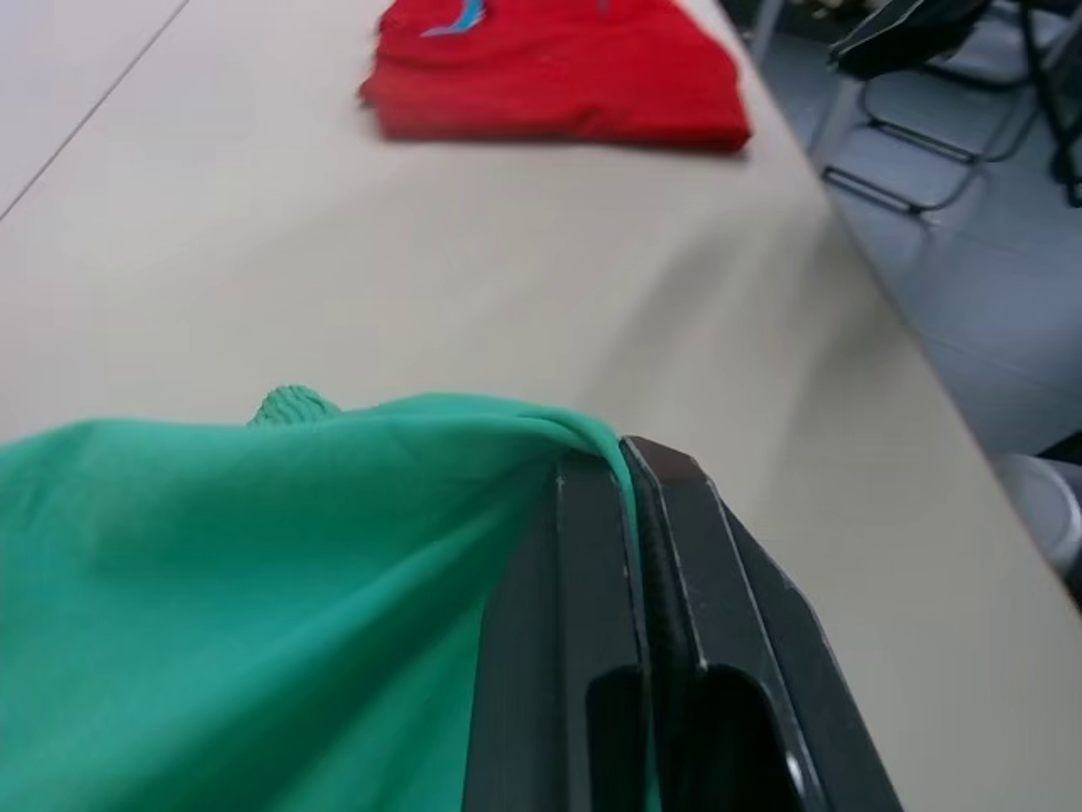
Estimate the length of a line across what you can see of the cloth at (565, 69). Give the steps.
Actual size: about 21.5 cm
Edges: (375, 62), (737, 77)
Size in pixels = sqrt((737 - 375)^2 + (77 - 62)^2) = 362 px
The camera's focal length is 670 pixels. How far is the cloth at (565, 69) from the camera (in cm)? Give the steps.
Depth = focal length * actual size / size in pixels = 670 * 21.5 / 362 = 39.8 cm
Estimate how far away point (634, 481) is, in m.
0.076
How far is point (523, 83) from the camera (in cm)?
37.4
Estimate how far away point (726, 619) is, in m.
0.061
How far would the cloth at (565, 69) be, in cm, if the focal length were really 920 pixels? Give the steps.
Depth = focal length * actual size / size in pixels = 920 * 21.5 / 362 = 54.6 cm
